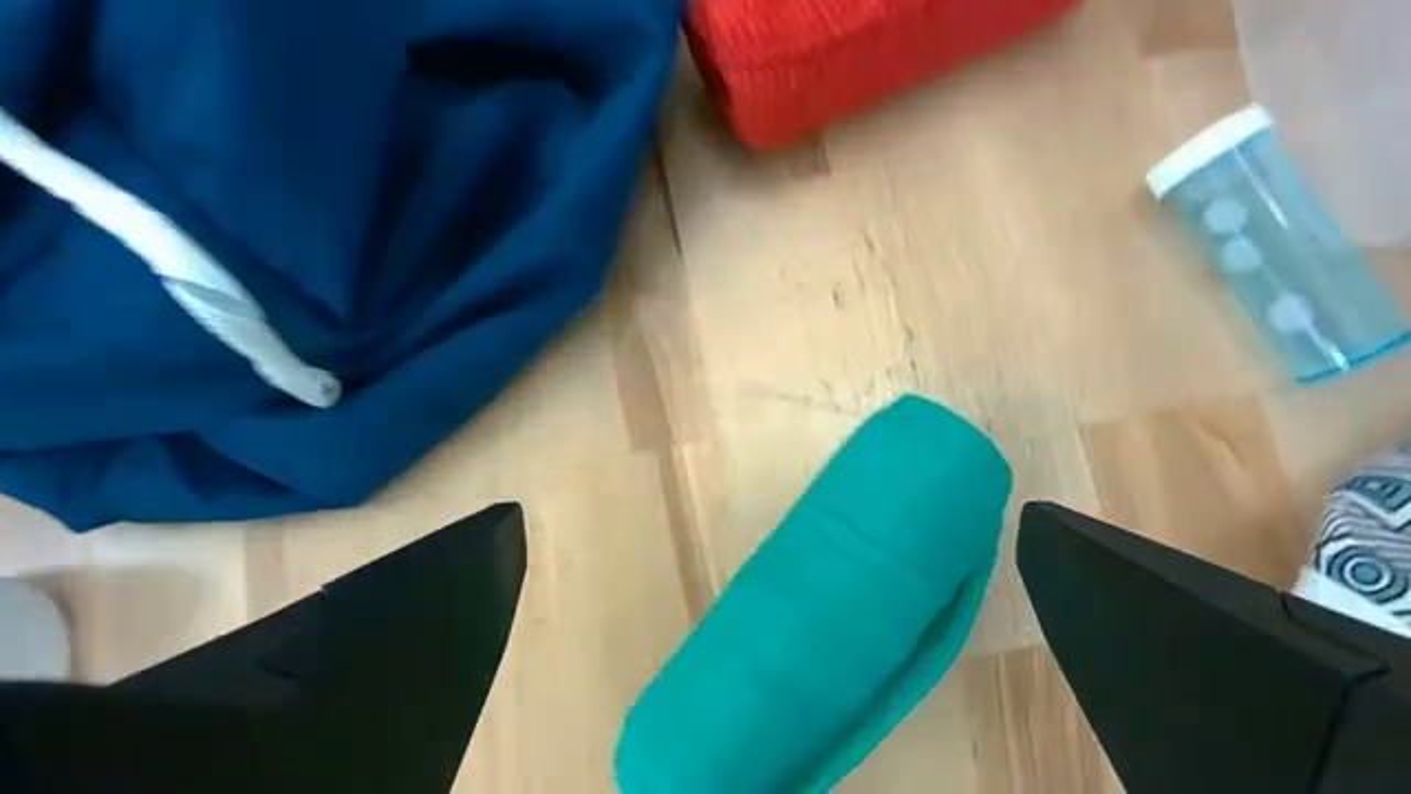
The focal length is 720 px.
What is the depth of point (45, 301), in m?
0.143
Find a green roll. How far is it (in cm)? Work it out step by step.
Position in the image: (825, 642)
Opposite edges: (746, 565), (914, 705)
Apparent size = √((914 - 746)² + (705 - 565)²) = 219 px
Actual size ≈ 4.4 cm
Depth = focal length · actual size / apparent size = 720 · 4.4 / 219 = 14.5 cm
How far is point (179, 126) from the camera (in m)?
0.134
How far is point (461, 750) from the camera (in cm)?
8.7
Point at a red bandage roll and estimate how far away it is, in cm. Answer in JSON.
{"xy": [801, 58], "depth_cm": 16.6}
